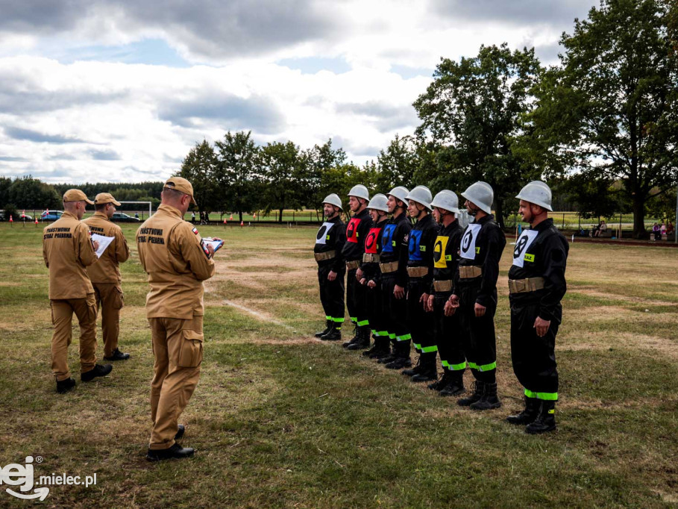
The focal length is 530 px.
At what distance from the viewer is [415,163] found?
2755 inches

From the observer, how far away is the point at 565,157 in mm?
41286

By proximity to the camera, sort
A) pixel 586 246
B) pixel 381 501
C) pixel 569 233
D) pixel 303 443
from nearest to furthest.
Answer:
pixel 381 501
pixel 303 443
pixel 586 246
pixel 569 233

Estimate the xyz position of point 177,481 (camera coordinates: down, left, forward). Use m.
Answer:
(1.83, 1.30, 4.36)

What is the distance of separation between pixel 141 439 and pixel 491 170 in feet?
145

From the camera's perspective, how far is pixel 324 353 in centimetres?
839

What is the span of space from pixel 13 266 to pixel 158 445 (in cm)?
1775

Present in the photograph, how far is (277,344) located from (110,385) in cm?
283

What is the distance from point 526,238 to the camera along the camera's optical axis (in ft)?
18.1

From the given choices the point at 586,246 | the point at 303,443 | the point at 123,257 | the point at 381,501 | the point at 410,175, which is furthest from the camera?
the point at 410,175

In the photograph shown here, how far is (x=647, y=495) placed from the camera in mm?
4125

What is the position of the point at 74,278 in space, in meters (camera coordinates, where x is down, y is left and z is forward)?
(0.29, 3.18, 6.53)

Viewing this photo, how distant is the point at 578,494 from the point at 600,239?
40960 mm

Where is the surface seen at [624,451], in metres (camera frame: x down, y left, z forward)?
(1.82, -2.65, 4.90)

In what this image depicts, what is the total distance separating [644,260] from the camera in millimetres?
24026

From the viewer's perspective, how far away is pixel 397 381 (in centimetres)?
706

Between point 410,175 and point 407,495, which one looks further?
point 410,175

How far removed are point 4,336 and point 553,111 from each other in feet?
129

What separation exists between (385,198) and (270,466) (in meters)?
4.77

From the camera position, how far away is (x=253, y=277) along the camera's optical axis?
17679 millimetres

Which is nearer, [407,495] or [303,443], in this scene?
[407,495]

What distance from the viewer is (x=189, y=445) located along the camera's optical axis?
506 cm

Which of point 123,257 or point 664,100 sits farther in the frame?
point 664,100
